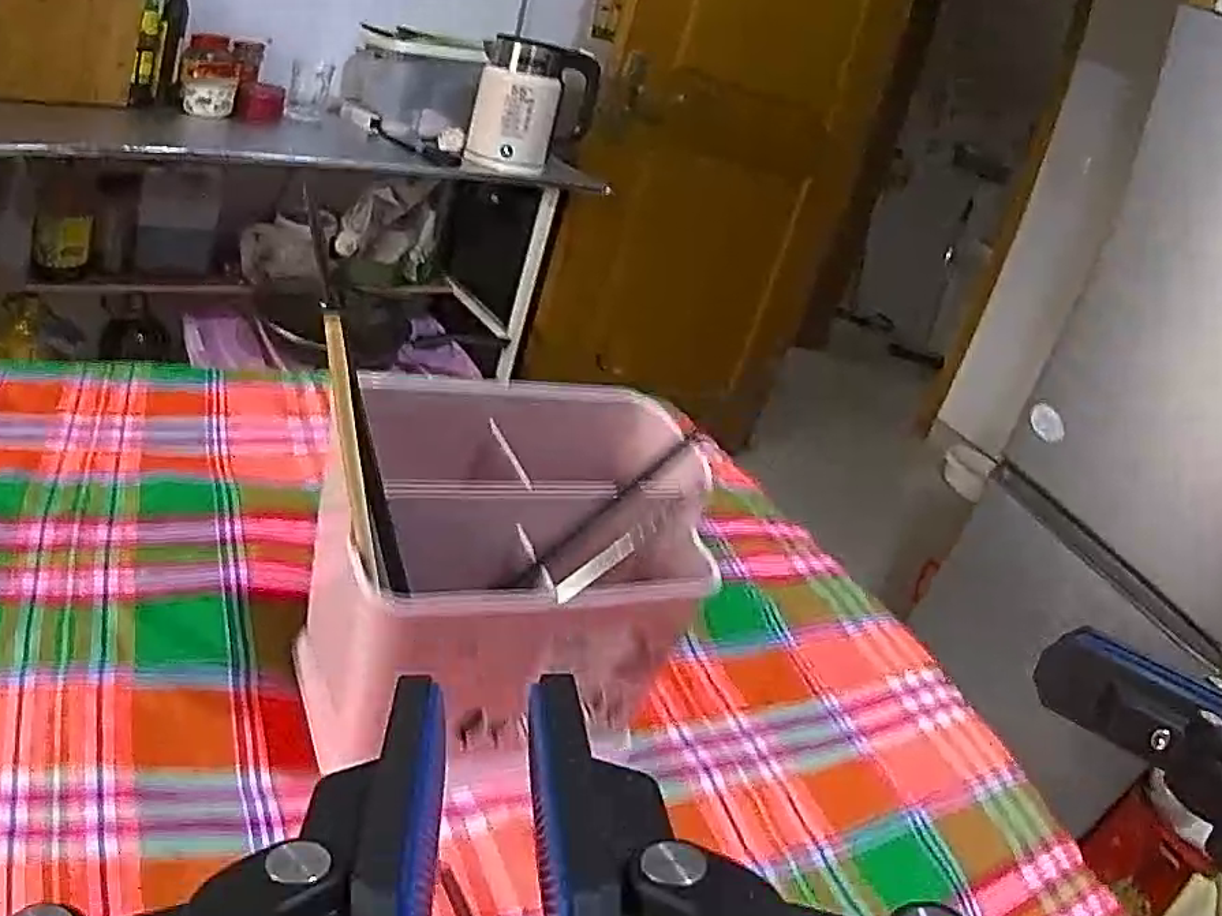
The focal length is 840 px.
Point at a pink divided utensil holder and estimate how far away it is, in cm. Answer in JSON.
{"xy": [477, 492], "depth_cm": 31.6}
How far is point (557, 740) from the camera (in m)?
0.104
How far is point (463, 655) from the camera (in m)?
0.298
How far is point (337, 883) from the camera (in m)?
0.077
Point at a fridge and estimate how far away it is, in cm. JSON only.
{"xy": [1114, 522], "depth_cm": 93.7}
